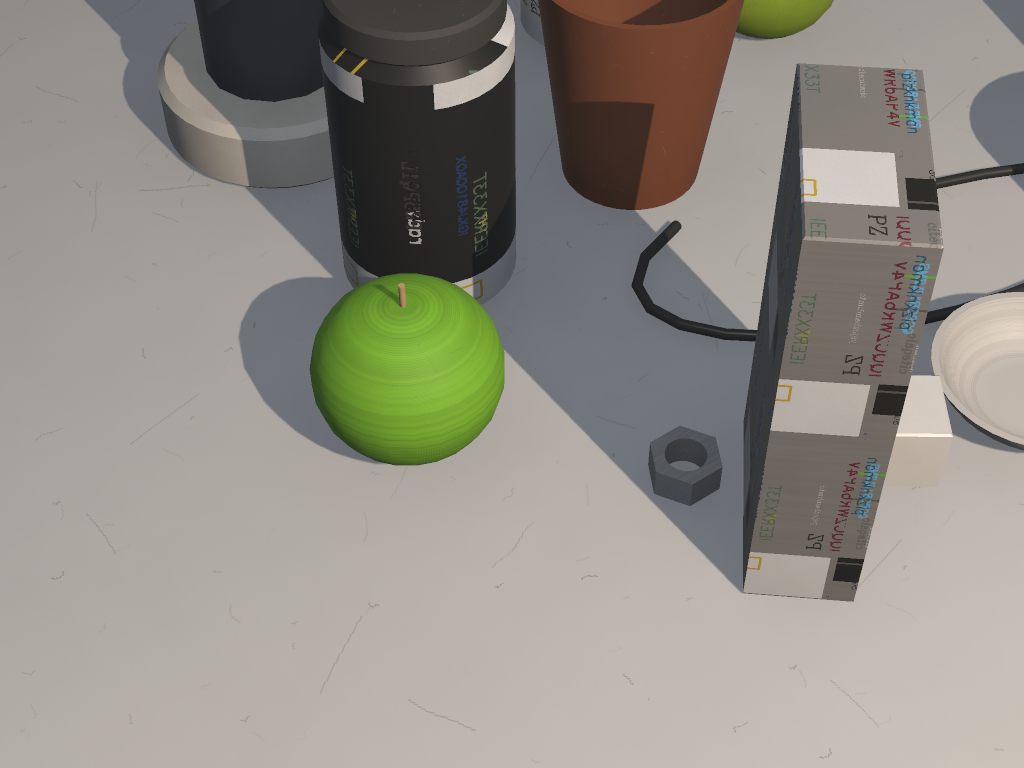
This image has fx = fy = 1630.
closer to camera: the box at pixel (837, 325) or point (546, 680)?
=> the box at pixel (837, 325)
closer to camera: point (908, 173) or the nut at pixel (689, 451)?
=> point (908, 173)
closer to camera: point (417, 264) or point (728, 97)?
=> point (417, 264)
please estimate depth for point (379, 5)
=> 59.9cm
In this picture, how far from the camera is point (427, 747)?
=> 55.7cm
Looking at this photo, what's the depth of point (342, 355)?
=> 60.0cm
